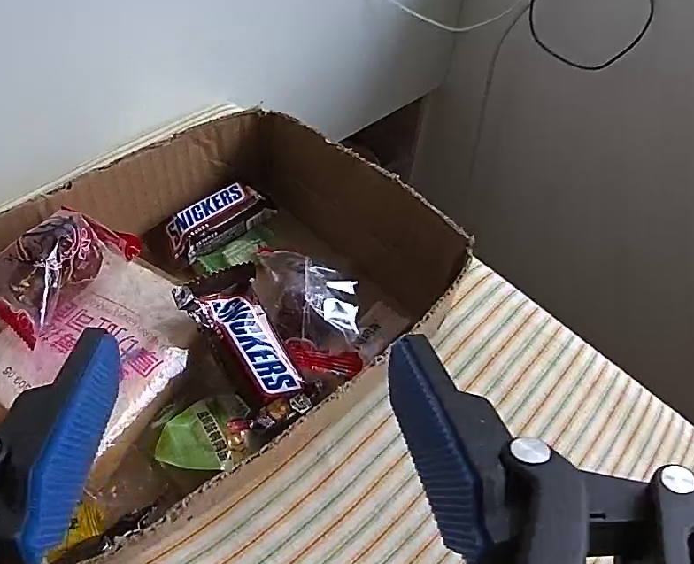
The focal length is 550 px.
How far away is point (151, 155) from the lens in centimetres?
28.2

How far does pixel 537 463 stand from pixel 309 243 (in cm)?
25.8

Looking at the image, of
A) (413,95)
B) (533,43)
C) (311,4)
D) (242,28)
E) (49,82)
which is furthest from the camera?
(413,95)

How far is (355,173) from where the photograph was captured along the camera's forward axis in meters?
0.296

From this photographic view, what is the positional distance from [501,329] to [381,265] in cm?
8.0

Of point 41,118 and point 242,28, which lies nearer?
point 41,118

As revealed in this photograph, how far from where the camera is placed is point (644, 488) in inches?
3.17

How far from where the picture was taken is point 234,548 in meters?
0.212

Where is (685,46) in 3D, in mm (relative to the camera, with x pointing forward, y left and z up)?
(473, -386, 233)

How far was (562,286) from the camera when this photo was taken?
75.5 cm

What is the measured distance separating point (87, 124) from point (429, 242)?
0.840 ft

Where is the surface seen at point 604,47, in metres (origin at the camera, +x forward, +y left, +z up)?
(0.541, -0.311, 0.254)

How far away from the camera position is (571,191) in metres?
0.670

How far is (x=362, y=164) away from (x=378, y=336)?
0.092 m

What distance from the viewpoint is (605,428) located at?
0.894 feet

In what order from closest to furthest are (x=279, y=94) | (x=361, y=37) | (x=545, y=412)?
(x=545, y=412) → (x=279, y=94) → (x=361, y=37)

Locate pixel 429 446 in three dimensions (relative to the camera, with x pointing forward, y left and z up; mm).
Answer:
(97, -16, -30)

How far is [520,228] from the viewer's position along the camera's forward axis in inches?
29.89

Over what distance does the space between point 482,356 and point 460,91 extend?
522mm

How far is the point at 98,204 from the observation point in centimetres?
27.2

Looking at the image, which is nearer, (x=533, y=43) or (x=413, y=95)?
(x=533, y=43)

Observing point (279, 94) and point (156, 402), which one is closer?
point (156, 402)

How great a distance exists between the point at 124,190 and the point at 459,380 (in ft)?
0.689
